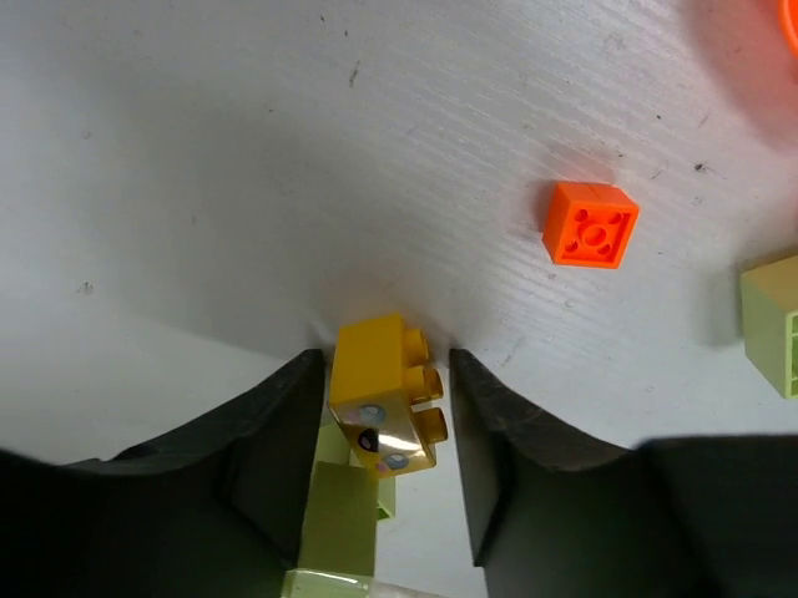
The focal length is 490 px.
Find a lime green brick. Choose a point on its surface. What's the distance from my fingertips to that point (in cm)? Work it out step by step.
Where the fingertips would meet: pixel (383, 359), depth ≈ 14.9 cm
Lime green brick: pixel (768, 287), depth ≈ 12.2 cm
Ahead = object depth − fingertip depth = 12.2 − 14.9 = -2.7 cm
Right of the fingertips ≈ 9.9 cm
Down from the fingertips ≈ -2.1 cm
Total distance = √(ahead² + right² + down²) = √((-2.7)² + 9.9² + (-2.1)²) = 10.5 cm
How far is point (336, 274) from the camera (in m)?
0.133
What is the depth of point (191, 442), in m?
0.078
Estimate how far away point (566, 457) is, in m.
0.066
